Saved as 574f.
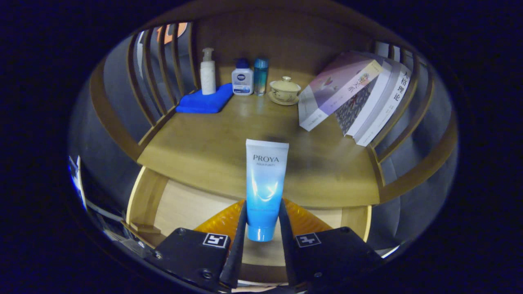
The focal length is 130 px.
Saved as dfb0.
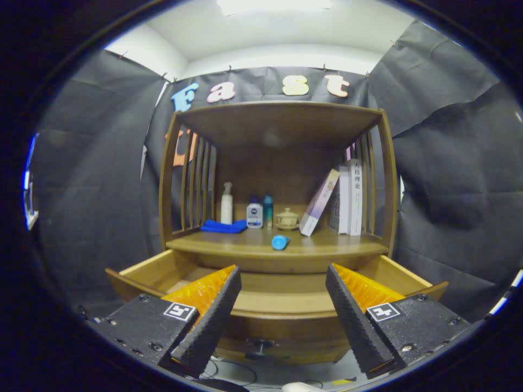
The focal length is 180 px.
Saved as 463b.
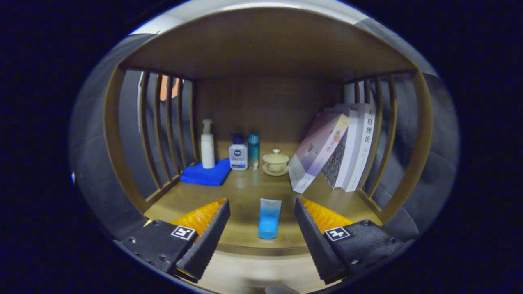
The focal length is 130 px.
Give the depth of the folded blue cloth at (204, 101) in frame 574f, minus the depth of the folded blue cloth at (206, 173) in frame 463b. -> -6.8 cm
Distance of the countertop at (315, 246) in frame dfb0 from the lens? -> 39.2 cm
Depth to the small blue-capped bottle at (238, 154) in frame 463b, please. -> 41.9 cm
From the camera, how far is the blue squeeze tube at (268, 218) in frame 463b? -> 18.8 cm
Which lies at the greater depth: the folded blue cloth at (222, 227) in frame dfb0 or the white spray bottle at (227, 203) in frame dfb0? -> the white spray bottle
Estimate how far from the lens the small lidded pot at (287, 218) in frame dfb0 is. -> 60.3 cm
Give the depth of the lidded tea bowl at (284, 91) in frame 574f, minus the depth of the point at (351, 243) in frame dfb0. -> -10.0 cm
